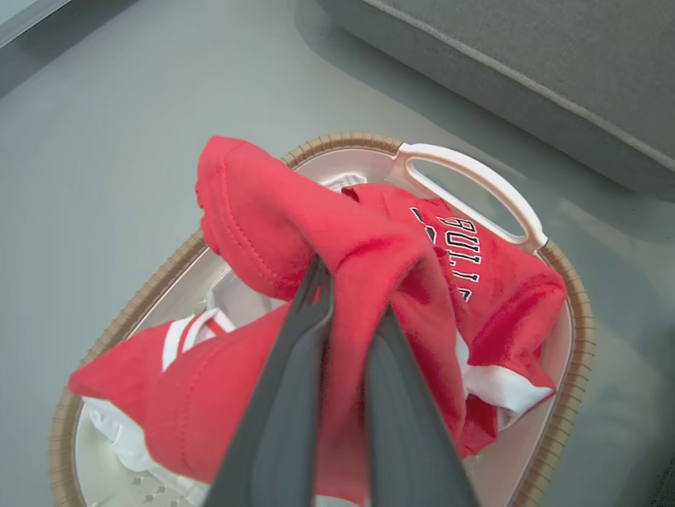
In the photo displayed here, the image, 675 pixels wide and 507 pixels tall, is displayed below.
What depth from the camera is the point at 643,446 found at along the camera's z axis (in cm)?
33.2

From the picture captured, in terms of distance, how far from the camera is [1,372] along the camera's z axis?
321 mm

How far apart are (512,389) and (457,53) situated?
31.0 cm

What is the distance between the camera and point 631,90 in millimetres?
268

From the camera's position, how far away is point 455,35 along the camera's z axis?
32.1 centimetres

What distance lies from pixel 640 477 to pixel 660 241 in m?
0.262

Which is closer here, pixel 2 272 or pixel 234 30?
pixel 2 272

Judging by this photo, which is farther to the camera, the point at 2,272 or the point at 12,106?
the point at 12,106

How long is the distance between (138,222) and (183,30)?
0.992 ft

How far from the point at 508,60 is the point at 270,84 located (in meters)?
0.288

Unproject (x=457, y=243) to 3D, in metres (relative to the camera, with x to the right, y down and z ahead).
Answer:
(0.081, -0.007, 0.232)

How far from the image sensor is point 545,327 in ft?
0.704

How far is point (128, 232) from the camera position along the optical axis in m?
0.374

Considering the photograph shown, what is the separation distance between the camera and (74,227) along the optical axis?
14.63 inches

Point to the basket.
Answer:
(479,179)

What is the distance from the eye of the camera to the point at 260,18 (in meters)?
0.489

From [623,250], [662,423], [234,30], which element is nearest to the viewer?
[662,423]

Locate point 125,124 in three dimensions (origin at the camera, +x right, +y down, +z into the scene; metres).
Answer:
(-0.267, -0.163, 0.418)
